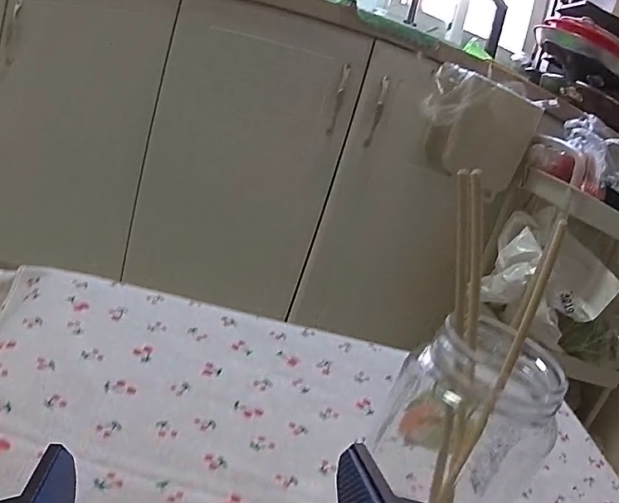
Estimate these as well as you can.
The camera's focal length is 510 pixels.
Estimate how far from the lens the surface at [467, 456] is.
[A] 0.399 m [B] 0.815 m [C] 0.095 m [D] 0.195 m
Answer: [D]
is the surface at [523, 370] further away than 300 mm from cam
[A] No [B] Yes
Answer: [A]
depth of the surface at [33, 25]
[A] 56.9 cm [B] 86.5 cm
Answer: [B]
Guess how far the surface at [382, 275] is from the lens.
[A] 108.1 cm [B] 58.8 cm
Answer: [A]
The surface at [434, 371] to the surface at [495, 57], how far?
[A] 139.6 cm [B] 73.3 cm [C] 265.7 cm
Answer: [A]
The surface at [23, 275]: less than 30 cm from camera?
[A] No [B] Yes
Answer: [A]
